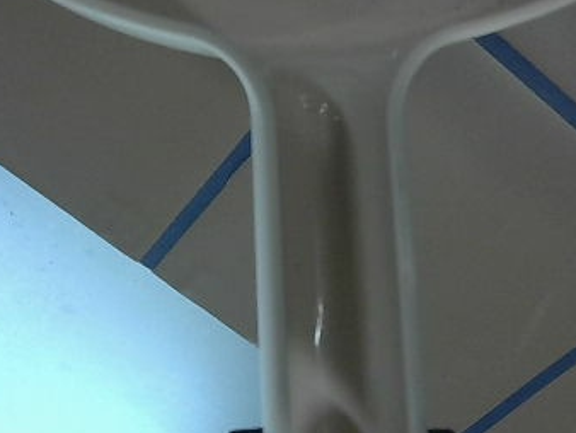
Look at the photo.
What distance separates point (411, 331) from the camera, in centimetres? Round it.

I'd say 14 cm.

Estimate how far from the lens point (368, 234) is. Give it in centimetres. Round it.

About 14 cm from the camera.

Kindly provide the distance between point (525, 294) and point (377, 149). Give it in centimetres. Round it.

About 34 cm, straight-line.

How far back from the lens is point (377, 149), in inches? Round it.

Around 6 in.

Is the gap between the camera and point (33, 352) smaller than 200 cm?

Yes

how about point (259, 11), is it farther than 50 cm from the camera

No

